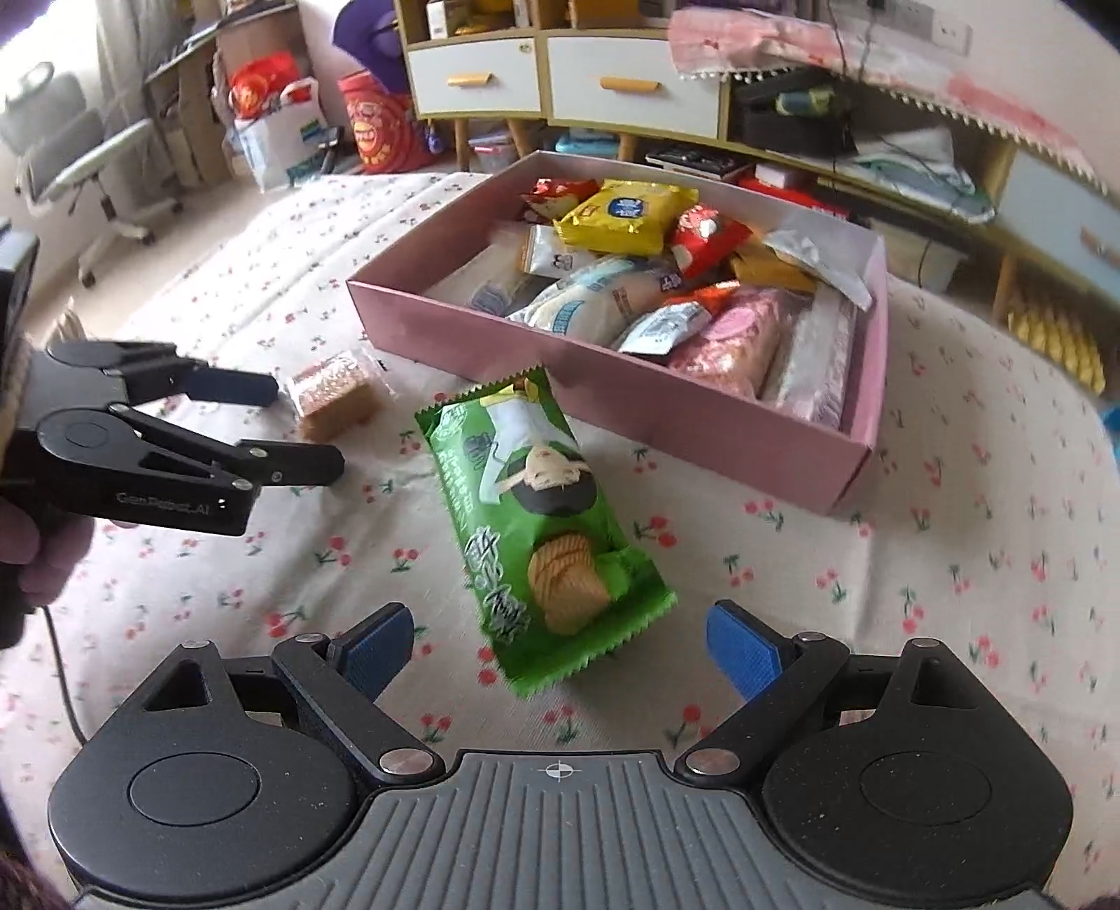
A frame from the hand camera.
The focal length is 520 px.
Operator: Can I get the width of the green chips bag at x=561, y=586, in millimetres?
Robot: 47
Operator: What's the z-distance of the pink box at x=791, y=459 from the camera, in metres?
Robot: 0.185
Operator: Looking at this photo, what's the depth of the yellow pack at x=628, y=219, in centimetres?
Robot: 25.8
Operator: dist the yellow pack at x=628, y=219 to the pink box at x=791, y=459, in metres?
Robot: 0.162
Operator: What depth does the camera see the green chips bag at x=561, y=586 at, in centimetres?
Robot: 14.9
